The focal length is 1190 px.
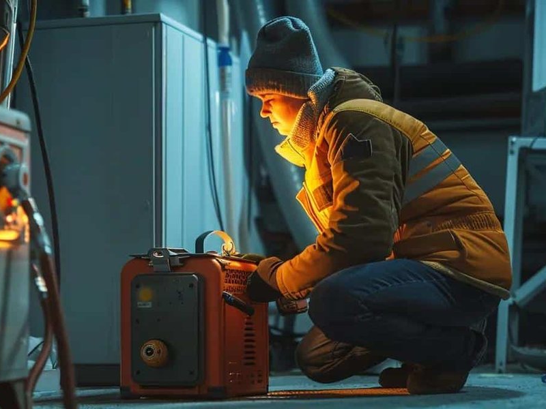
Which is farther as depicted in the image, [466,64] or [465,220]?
[466,64]

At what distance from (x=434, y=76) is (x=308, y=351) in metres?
2.33

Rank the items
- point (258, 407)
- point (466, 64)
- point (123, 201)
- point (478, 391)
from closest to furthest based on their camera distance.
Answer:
point (258, 407), point (478, 391), point (123, 201), point (466, 64)

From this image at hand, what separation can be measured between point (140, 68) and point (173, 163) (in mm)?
325

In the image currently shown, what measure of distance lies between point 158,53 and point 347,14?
204cm

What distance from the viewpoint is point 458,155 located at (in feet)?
18.1

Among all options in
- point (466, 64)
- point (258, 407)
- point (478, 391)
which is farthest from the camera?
point (466, 64)

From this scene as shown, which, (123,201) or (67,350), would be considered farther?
(123,201)

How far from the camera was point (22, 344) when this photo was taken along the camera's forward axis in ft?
6.75

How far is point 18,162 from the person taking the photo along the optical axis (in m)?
2.01

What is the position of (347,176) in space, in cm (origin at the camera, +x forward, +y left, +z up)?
(266, -17, 6)

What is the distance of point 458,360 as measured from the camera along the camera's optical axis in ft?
9.64

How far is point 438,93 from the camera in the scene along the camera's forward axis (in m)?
5.29

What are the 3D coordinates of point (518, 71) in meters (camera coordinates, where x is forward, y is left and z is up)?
(5.16, -1.06, 0.57)

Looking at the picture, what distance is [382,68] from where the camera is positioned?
17.6 ft

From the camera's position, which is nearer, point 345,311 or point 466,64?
point 345,311

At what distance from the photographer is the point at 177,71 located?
3914mm

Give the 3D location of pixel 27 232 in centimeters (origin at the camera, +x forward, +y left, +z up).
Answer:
(205, 42, -5)

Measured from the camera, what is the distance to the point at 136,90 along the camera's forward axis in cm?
381

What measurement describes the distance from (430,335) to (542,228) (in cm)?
227

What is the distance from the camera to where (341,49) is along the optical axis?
5.63 meters

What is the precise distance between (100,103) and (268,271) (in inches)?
48.4

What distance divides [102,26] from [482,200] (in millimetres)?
1530
